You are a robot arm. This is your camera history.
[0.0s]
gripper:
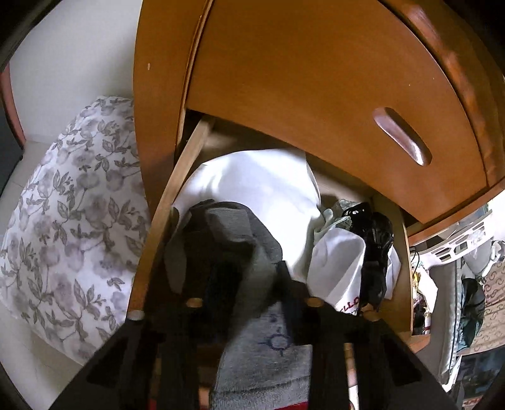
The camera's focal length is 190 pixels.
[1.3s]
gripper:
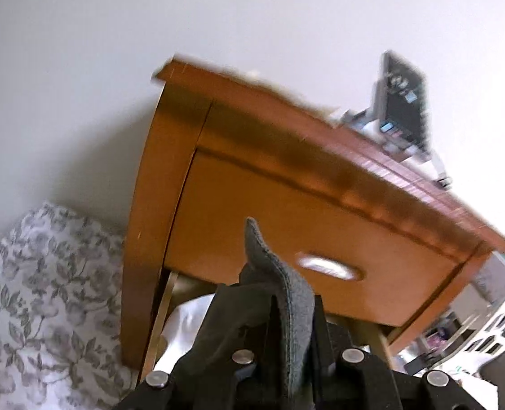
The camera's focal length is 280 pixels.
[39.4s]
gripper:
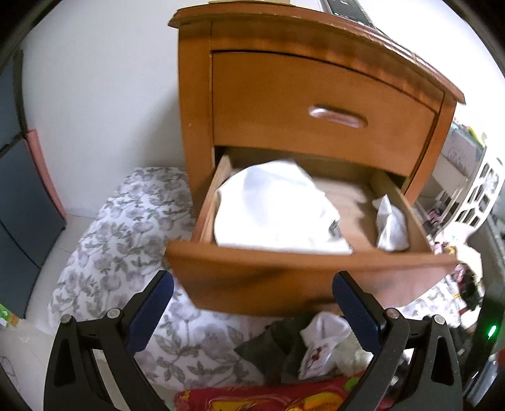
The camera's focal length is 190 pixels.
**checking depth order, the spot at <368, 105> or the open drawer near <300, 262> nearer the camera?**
the open drawer near <300, 262>

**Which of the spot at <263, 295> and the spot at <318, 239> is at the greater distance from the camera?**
the spot at <318, 239>

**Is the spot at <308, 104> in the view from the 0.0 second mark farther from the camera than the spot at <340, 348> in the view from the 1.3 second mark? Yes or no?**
yes

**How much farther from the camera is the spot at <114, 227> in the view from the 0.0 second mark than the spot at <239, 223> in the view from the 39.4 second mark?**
4.9 cm

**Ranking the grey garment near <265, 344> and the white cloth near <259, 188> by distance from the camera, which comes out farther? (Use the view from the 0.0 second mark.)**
the white cloth

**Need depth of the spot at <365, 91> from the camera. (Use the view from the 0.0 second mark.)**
roughly 10.1 cm

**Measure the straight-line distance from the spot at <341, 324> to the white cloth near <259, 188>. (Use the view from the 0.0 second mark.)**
roughly 14.1 cm

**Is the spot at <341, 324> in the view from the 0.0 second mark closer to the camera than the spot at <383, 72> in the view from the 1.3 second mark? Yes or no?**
yes

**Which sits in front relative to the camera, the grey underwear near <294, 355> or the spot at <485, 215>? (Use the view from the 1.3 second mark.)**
the grey underwear near <294, 355>

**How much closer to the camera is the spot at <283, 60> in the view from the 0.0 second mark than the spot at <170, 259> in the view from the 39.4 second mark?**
6.0 cm

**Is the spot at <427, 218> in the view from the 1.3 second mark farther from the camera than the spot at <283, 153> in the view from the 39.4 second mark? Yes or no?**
no

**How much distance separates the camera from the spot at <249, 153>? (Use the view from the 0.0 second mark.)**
roughly 19.5 cm

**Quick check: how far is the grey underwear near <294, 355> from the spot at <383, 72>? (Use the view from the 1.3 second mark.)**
roughly 34.6 cm

